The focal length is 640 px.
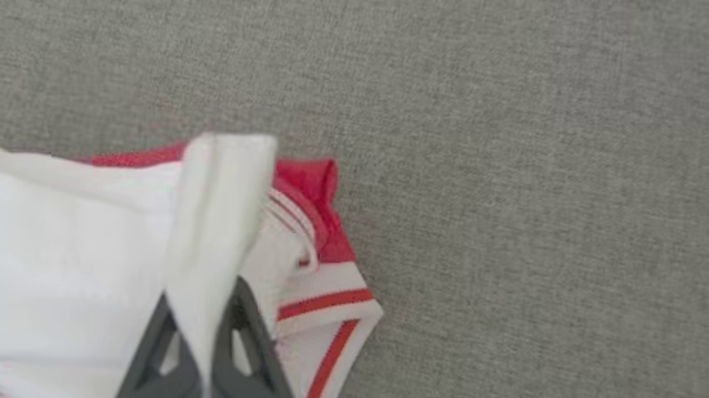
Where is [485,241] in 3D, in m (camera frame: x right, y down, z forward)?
(0.036, 0.012, 0.190)

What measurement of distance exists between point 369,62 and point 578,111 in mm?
62

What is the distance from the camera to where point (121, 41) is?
20.3 cm

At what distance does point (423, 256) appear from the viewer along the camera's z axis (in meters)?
0.19

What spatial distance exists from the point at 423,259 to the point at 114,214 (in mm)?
94

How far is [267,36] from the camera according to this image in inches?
8.06

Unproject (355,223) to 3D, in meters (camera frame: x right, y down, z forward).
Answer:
(0.000, 0.007, 0.189)

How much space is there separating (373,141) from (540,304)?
0.212 feet

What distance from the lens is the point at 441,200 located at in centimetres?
19.3

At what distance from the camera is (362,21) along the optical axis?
208mm

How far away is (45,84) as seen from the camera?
0.20m

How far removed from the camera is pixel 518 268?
0.19 metres

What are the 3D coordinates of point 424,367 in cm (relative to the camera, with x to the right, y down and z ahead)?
(1.8, 4.6, 18.0)

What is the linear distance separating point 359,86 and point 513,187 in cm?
5.4

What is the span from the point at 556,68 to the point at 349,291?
93mm

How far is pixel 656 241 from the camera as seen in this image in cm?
19.4

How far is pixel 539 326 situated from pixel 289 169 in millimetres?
80

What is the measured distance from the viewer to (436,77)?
0.20m
